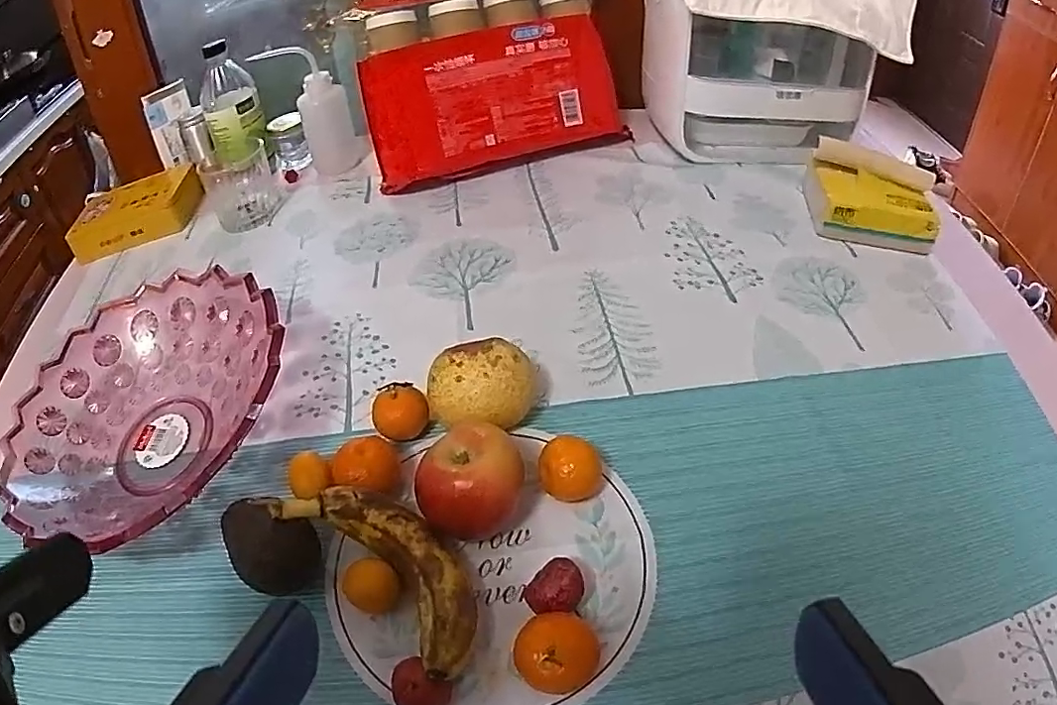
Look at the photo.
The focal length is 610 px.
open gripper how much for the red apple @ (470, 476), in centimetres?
Approximately 6.8 cm.

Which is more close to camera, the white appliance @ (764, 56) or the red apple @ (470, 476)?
Closer: the red apple

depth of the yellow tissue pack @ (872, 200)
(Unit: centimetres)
Approximately 52.1 cm.

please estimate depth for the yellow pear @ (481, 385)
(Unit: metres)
Maybe 0.382 m.

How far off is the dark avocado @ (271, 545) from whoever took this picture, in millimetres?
I'd estimate 314 mm.

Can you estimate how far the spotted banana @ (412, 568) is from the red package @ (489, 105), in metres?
That's roughly 0.492 m.

